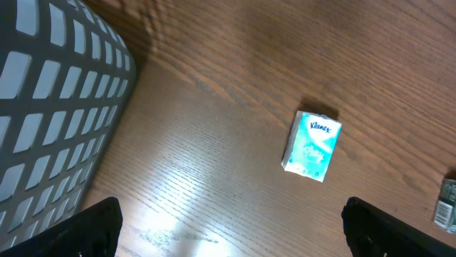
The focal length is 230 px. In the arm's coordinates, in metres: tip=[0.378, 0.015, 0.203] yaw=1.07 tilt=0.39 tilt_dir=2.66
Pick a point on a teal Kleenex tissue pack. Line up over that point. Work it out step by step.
Teal Kleenex tissue pack: pixel (315, 129)
Spot straight below the gripper: (230, 143)
Gap right in the image ~ 0.101 m
Gap up in the image ~ 0.022 m
Image right, in the arm's axes = (cos(yaw), sin(yaw)) = (cos(1.07), sin(1.07)) = (0.480, 0.877)
Image up, in the arm's axes = (-sin(yaw), cos(yaw)) = (-0.877, 0.480)
Move = gap right * image right + gap up * image up = 0.101 * (0.480, 0.877) + 0.022 * (-0.877, 0.480) = (0.029, 0.099) m
Goal = tip + move = (0.378, 0.015) + (0.029, 0.099) = (0.407, 0.114) m
Length of the move = sqrt(0.029**2 + 0.099**2) = 0.103 m
Lined up before moving (within 0.02 m)? 0.103 >= 0.02, so no
